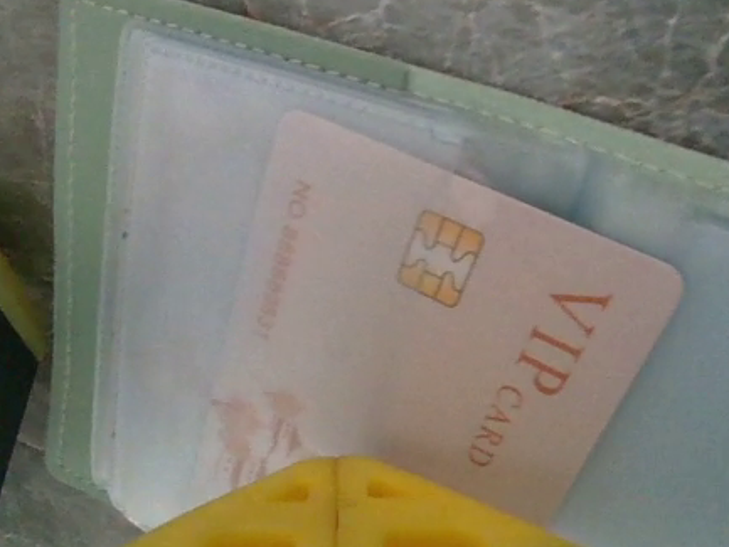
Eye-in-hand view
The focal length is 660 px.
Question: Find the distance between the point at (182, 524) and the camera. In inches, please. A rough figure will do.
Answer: roughly 3 in

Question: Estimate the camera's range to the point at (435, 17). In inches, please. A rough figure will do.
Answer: roughly 3 in

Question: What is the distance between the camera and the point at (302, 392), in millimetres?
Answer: roughly 111 mm

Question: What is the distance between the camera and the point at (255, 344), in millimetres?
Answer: roughly 113 mm

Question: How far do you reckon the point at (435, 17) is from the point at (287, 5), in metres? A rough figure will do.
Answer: roughly 0.02 m

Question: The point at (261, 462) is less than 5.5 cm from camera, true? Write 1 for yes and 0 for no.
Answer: 0

